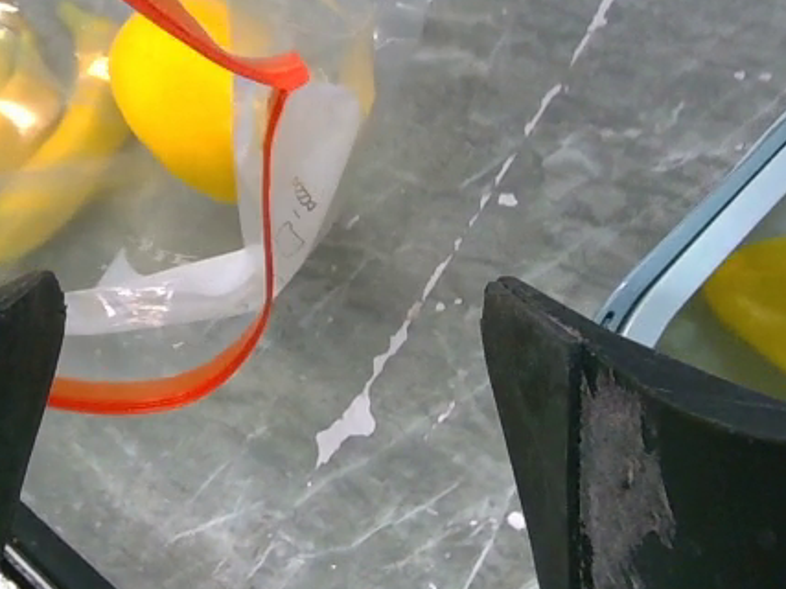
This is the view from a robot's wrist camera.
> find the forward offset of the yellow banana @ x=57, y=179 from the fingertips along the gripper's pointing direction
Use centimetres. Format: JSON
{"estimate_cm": 16.2}
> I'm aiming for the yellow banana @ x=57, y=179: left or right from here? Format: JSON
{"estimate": "left"}
